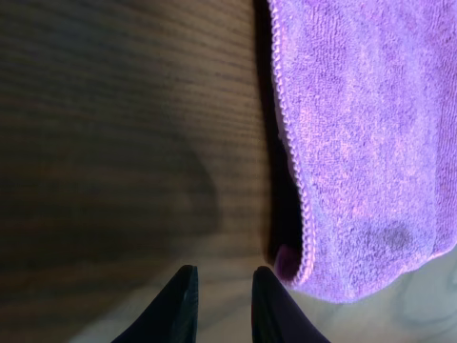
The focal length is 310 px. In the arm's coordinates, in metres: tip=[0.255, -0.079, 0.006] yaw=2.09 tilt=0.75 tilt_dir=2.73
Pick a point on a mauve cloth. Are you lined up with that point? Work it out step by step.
Mauve cloth: pixel (387, 63)
Spot straight below the gripper: (189, 264)
Error right in the image ≈ 0.122 m
Error up in the image ≈ 0.093 m
Image right, in the arm's axes = (cos(yaw), sin(yaw)) = (cos(2.09), sin(2.09)) = (-0.496, 0.868)
Image up, in the arm's axes = (-sin(yaw), cos(yaw)) = (-0.868, -0.496)
Move = error right · image right + error up · image up = 0.122 · (-0.496, 0.868) + 0.093 · (-0.868, -0.496) = (-0.141, 0.060) m
New position = tip + move = (0.255, -0.079) + (-0.141, 0.060) = (0.114, -0.019) m
Length of the move = √((-0.141)² + 0.060²) = 0.153 m
Lined up (within 0.02 m)? 0.153 ≥ 0.02, so no
